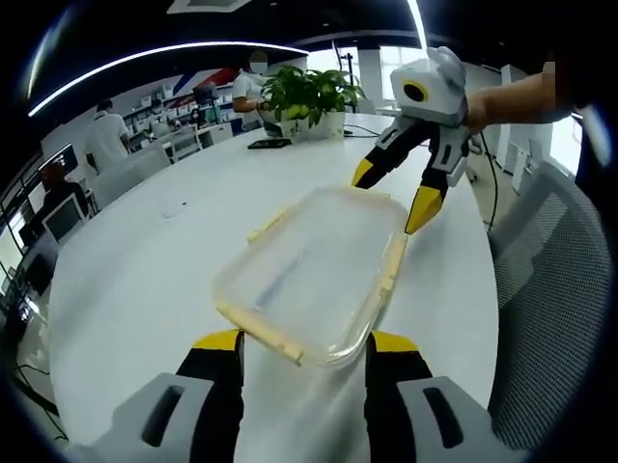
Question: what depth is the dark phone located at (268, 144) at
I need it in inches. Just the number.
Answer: 27.5

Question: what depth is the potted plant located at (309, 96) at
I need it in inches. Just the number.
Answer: 23.8

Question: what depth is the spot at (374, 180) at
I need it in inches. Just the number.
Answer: 8.8

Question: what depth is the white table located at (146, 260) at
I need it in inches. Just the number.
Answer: 10.3

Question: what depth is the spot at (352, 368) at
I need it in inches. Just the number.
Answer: 5.4

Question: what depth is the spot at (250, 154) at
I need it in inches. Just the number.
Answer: 25.6

